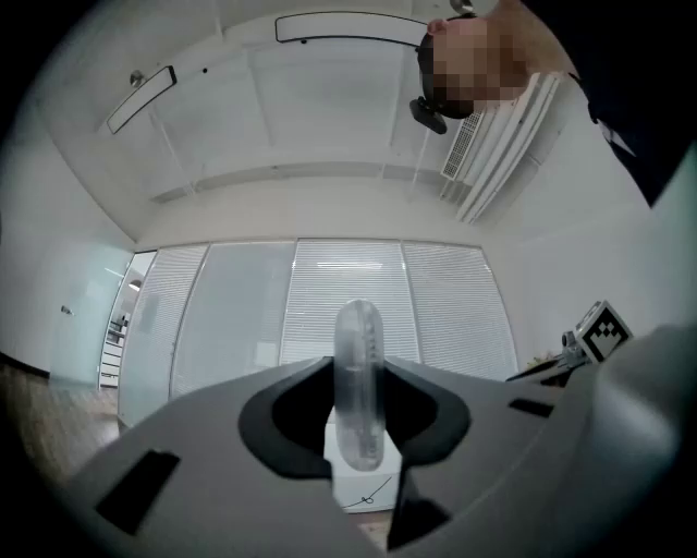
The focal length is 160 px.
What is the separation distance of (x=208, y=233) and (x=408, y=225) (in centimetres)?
229.4

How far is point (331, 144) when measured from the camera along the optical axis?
1508 millimetres

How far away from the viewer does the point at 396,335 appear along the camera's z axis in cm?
116.5

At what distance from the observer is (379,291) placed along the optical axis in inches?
52.16

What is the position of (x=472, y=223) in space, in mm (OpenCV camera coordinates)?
(1579, -713, 1768)

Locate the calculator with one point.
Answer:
[356, 375]

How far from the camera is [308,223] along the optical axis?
1613mm

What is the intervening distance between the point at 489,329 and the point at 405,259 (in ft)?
3.329

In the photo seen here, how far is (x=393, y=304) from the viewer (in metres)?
1.274

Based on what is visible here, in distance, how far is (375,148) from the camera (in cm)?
154.6

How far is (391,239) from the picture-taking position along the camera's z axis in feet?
5.151

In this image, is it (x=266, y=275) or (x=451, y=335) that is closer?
(x=451, y=335)

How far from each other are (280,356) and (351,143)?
2.165 m

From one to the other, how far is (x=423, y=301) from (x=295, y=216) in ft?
4.978

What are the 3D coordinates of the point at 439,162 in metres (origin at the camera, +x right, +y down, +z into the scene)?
(1.105, -1.430, 1.618)

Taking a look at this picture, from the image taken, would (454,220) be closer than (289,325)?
No

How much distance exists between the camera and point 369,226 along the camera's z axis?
5.348 ft

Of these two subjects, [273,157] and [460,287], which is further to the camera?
[273,157]
